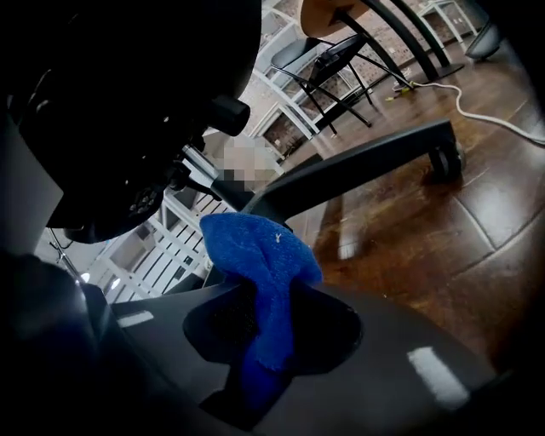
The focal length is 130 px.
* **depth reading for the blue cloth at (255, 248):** 0.10 metres
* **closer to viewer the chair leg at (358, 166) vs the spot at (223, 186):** The chair leg at (358, 166)
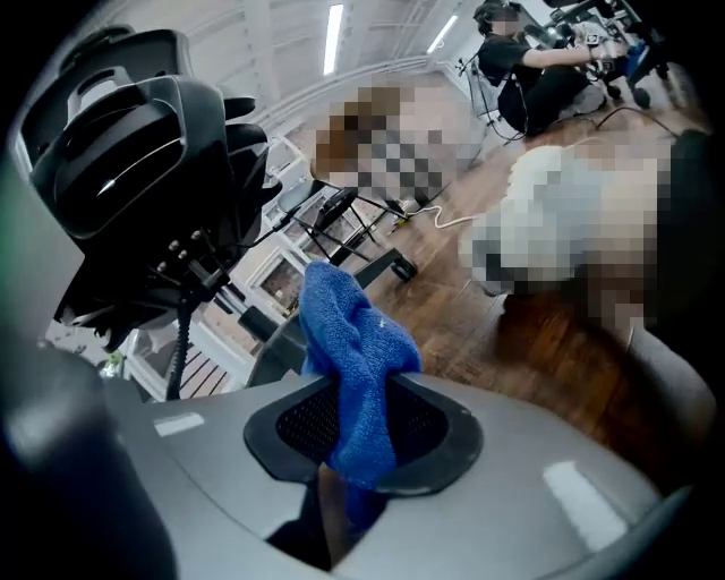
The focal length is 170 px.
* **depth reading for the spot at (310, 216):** 2.64 metres
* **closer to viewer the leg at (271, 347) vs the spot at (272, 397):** The spot at (272, 397)
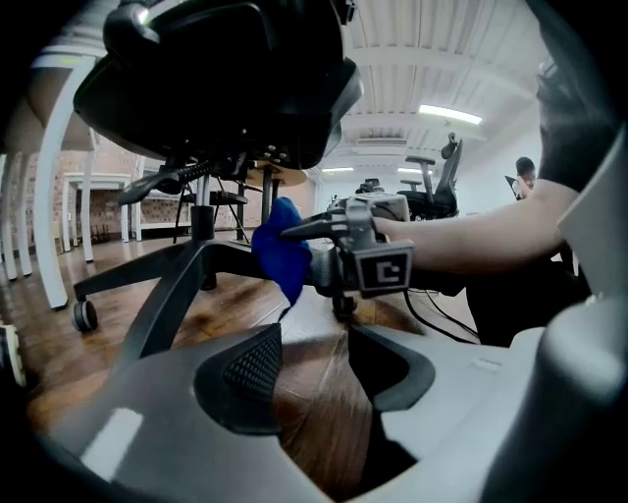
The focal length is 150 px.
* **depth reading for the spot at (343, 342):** 0.25 metres
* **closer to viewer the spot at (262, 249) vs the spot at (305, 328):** The spot at (262, 249)
